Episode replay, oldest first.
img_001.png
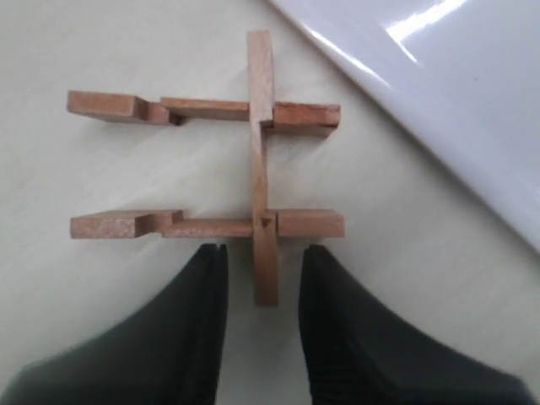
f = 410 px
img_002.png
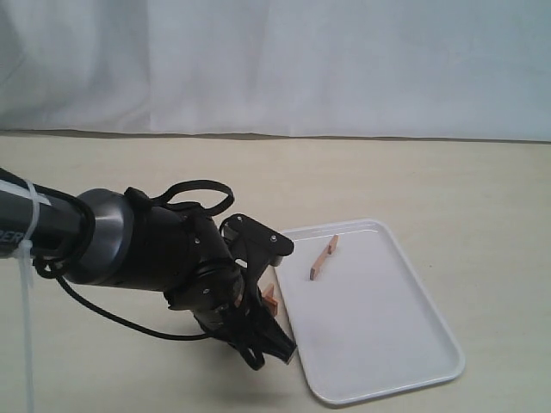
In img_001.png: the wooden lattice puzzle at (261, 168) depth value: 0.115 m.
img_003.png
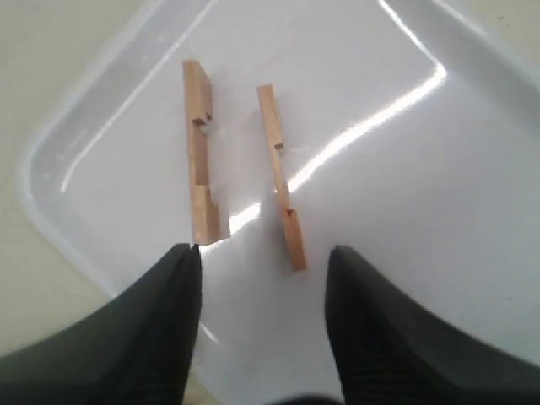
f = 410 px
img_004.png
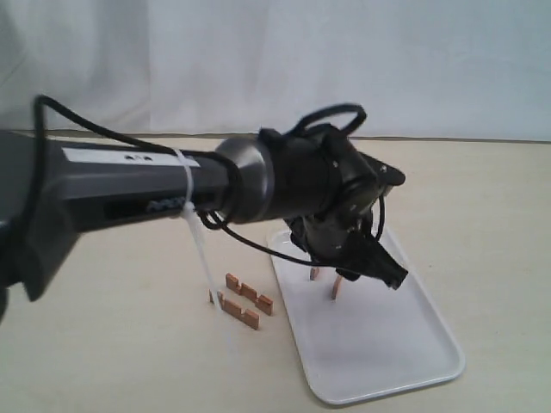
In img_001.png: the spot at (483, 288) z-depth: 0.134 m.
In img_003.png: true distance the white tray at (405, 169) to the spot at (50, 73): 0.179 m.
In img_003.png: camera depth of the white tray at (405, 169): 0.190 m.
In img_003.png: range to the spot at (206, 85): 0.192 m.
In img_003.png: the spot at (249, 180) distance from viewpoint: 0.197 m.
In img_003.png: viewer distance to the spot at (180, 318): 0.097 m.
